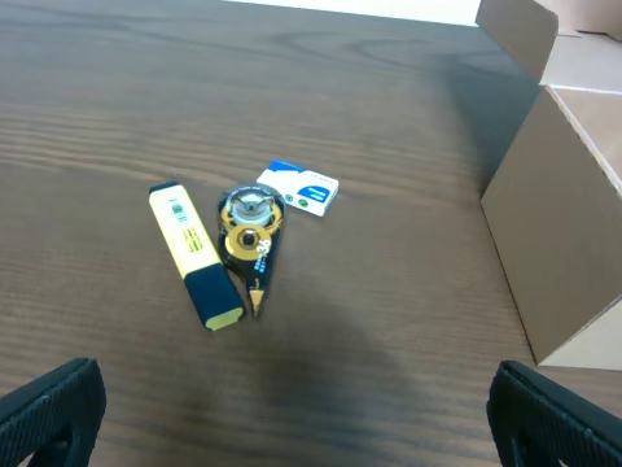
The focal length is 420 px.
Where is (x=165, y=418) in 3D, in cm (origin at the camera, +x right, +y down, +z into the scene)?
(-7.2, 9.1, 20.2)

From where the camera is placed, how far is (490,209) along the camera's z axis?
31.6 cm

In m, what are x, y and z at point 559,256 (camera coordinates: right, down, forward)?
(0.132, 0.012, 0.228)

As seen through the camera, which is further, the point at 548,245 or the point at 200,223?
the point at 200,223

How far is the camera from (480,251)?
0.978ft

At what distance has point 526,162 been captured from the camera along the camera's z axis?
271mm

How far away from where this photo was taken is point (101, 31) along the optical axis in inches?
17.91

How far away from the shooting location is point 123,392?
20.8 centimetres

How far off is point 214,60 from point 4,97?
7.78 inches

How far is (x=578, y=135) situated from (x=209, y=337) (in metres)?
0.223

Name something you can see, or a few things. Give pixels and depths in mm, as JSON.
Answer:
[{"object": "yellow highlighter", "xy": [193, 254], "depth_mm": 250}, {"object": "white-blue eraser", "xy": [299, 188], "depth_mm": 301}, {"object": "yellow correction-tape roller", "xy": [252, 234], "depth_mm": 268}]

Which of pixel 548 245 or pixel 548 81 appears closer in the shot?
pixel 548 245

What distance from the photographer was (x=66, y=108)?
0.358m

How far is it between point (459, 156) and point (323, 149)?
0.119m

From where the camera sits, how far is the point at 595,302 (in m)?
0.203

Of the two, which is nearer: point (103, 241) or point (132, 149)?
point (103, 241)

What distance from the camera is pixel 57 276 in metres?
0.247

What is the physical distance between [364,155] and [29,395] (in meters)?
0.314
